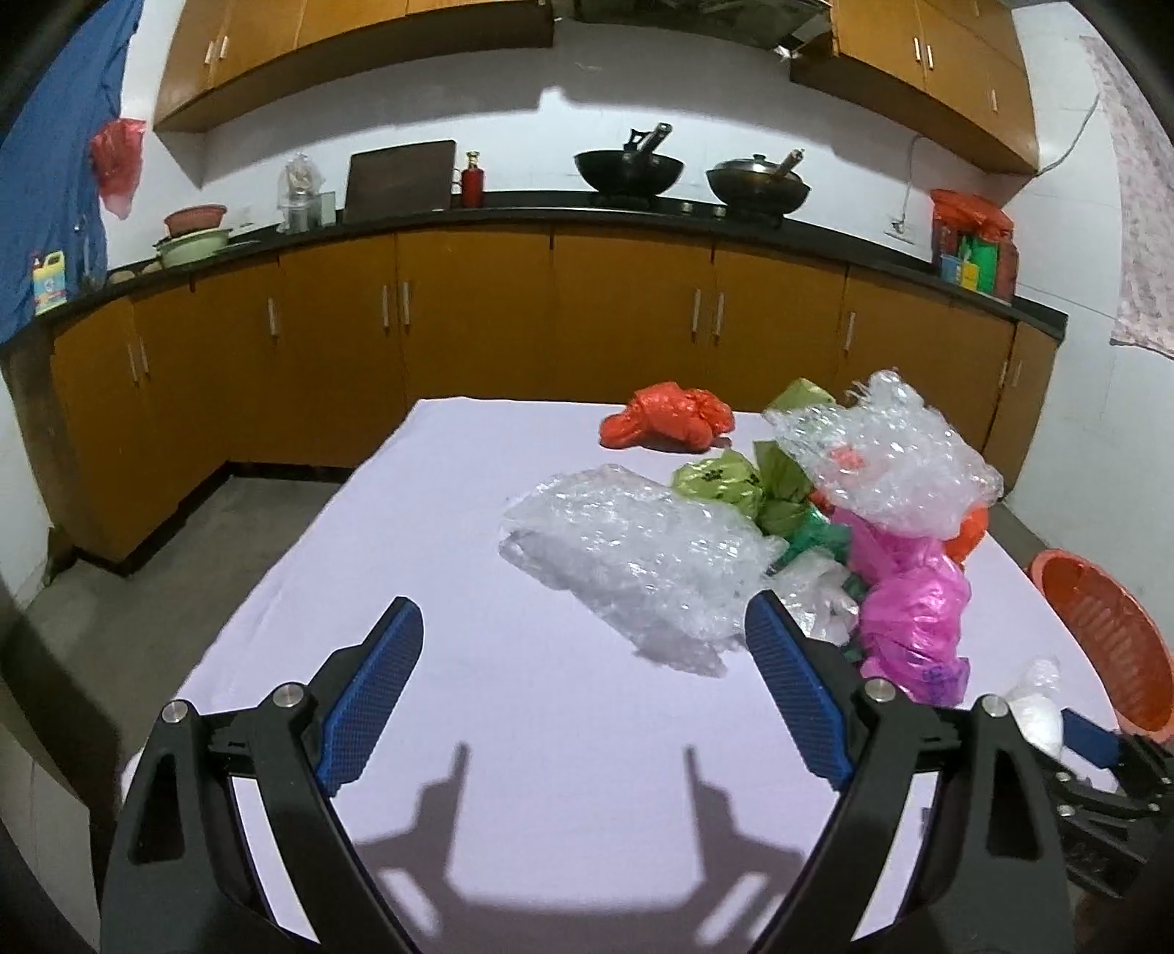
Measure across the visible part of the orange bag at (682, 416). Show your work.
Real size ≈ 11.5 cm
Endpoints: (613, 414), (733, 419)
Size in the image = √((733 - 613)² + (419 - 414)²) = 120 px
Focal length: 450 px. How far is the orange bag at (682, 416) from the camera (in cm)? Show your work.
Distance from the camera = focal length · real size / size in the image = 450 · 11.5 / 120 = 43.1 cm
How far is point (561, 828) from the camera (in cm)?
13.3
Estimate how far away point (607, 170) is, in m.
1.001
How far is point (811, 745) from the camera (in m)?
0.067
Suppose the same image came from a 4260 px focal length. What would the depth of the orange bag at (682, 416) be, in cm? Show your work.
Distance from the camera = focal length · real size / size in the image = 4260 · 11.5 / 120 = 408.2 cm
